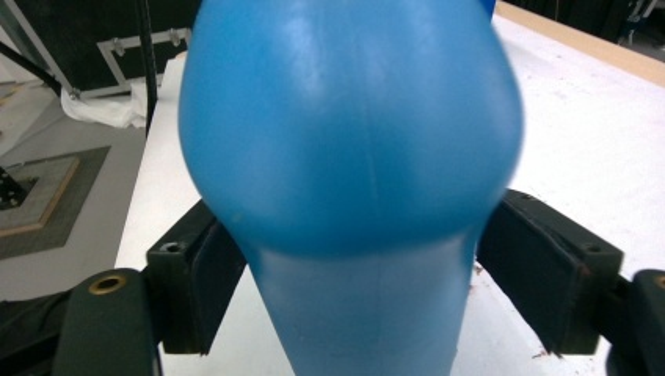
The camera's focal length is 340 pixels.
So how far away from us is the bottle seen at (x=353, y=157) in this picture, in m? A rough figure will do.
That's 0.04 meters.
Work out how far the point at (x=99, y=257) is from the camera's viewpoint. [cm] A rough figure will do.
I'd say 110 centimeters.
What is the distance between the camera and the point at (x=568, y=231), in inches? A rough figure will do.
The point at (x=568, y=231) sits about 3 inches away.
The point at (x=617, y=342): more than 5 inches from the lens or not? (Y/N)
N
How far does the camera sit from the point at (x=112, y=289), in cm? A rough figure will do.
6 centimeters, roughly.
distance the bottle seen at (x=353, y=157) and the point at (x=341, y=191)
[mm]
Best guess: 5 millimeters.
